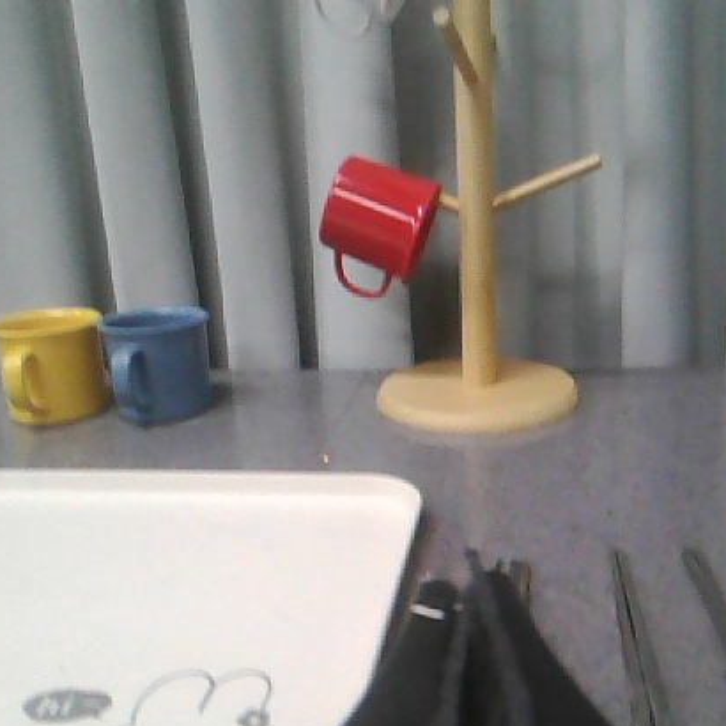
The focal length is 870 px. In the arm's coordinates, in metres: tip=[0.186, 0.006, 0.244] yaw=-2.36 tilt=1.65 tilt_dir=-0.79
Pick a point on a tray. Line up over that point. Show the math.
Tray: pixel (130, 650)
Where the gripper would land: below the image
Gap right in the image ≈ -0.139 m
Gap up in the image ≈ 0.206 m
Image right, in the arm's axes = (cos(yaw), sin(yaw)) = (cos(-2.36), sin(-2.36)) = (-0.710, -0.704)
Image up, in the arm's axes = (-sin(yaw), cos(yaw)) = (0.704, -0.710)
Move = gap right × image right + gap up × image up = -0.139 × (-0.710, -0.704) + 0.206 × (0.704, -0.710) = (0.244, -0.048) m
New position = tip + move = (0.186, 0.006) + (0.244, -0.048) = (0.430, -0.042) m
Length of the move = √(0.244² + (-0.048)²) = 0.249 m
Lined up to begin with (within 0.02 m)? 0.249 ≥ 0.02, so no
